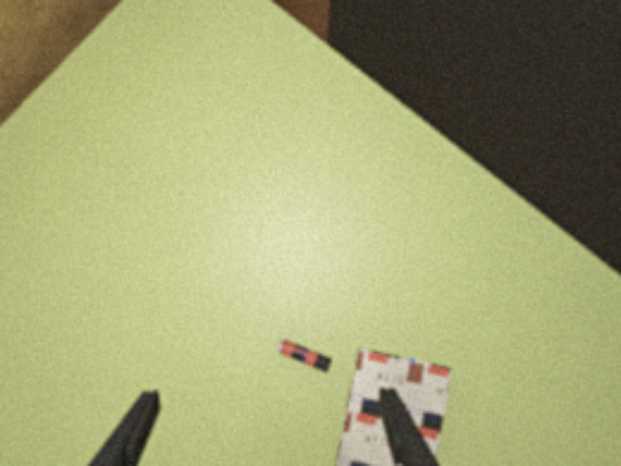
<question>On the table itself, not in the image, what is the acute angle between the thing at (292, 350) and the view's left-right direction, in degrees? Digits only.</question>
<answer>22</answer>
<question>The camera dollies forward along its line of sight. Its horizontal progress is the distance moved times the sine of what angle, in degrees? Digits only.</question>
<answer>11</answer>
